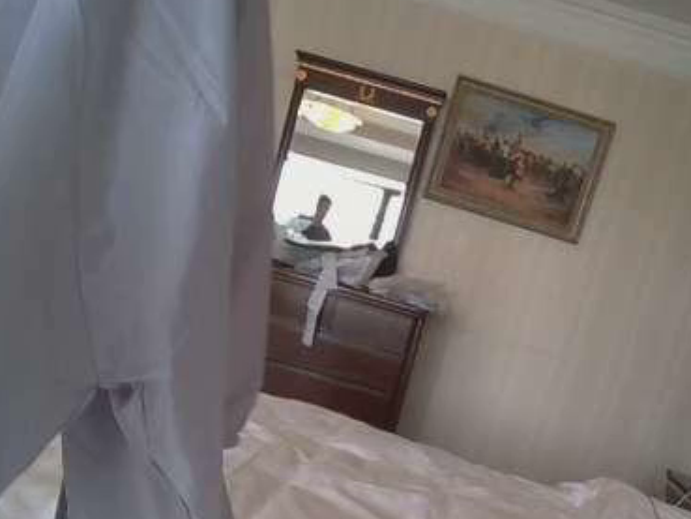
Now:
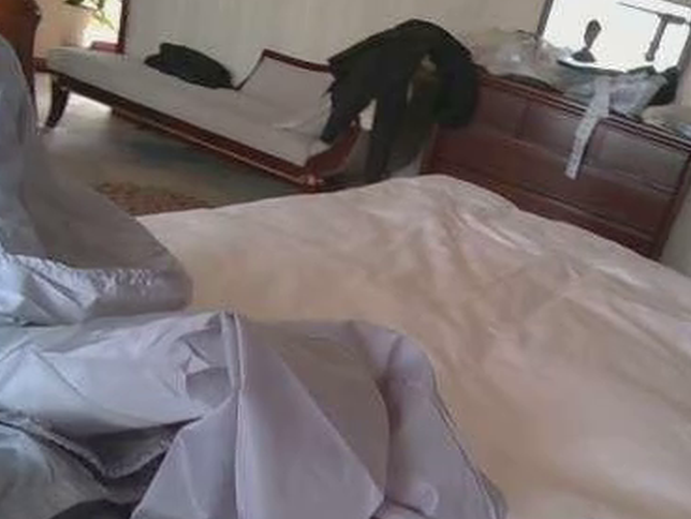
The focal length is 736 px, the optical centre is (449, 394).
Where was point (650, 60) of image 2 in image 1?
[374, 234]
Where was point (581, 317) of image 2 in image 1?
[308, 507]
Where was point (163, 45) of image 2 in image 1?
out of view
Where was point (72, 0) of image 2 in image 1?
out of view
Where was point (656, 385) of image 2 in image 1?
out of view
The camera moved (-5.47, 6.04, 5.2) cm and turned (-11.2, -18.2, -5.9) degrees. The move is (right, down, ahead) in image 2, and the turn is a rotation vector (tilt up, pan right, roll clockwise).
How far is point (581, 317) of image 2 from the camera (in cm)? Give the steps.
Same point in image 1: (308, 507)
Lens distortion: small
Corrected for the turn = (308, 507) rotated by (11.2, 18.2, 5.9) degrees = (541, 358)
Disparity in y = 358 - 317 = 41 px
Pixels from centre = 358 - 394 = -36 px
Depth = (focal length · move down - pixels from centre · move ahead) / disparity = (736 · 6.04 - (-36) · 5.2) / 41 = (4445.44 - (-187.2)) / 41 = 4632.64 / 41 = 113.0 cm
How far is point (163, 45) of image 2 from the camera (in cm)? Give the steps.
Same point in image 1: out of view, so can't triangulate
Depth ≈ 398.2 cm
